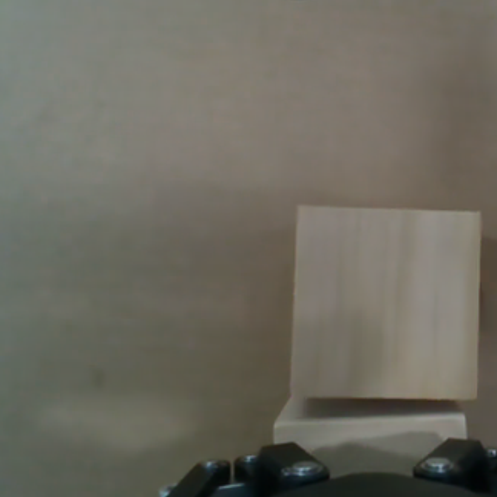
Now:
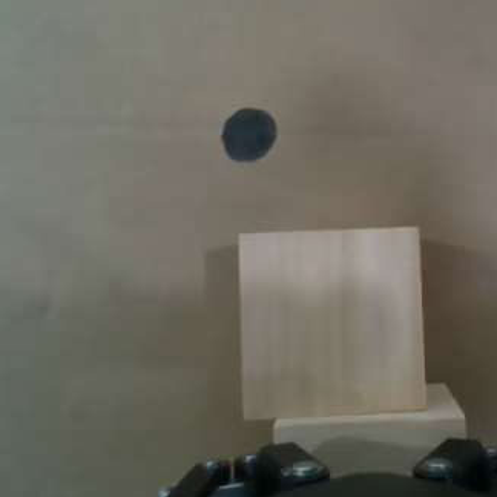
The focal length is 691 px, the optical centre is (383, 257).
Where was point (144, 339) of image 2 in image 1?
[191, 177]
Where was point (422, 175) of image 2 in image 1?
[474, 22]
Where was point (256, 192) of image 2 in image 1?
[307, 33]
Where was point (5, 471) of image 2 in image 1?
[46, 305]
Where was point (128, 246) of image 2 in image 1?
[176, 82]
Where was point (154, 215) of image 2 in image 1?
[203, 52]
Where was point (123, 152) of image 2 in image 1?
out of view
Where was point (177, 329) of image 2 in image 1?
[224, 167]
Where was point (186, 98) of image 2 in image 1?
out of view
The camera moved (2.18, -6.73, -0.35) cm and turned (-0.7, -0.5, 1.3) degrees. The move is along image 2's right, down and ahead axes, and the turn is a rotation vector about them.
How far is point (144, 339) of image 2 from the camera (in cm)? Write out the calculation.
In image 1: (191, 177)
Lens distortion: small
Without the rotation = (191, 177) rotated by (0.7, 0.5, -1.3) degrees = (195, 173)
Parallax in y = 173 − 339 = -166 px
Pixels from centre = 173 − 257 = -84 px
Depth = (focal length × move down − pixels from centre × move ahead) / parallax = (691 × (-6.73) − (-84) × (-0.35)) / (-166) = (-4650.43 − 29.4) / (-166) = -4679.83 / (-166) = 28.2 cm
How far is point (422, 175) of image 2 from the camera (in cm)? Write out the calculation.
In image 1: (474, 22)
Lens distortion: small
Without the rotation = (474, 22) rotated by (0.7, 0.5, -1.3) degrees = (475, 10)
Parallax in y = 10 − 175 = -165 px
Pixels from centre = 10 − 257 = -247 px
Depth = (focal length × move down − pixels from centre × move ahead) / parallax = (691 × (-6.73) − (-247) × (-0.35)) / (-165) = (-4650.43 − 86.45) / (-165) = -4736.88 / (-165) = 28.7 cm
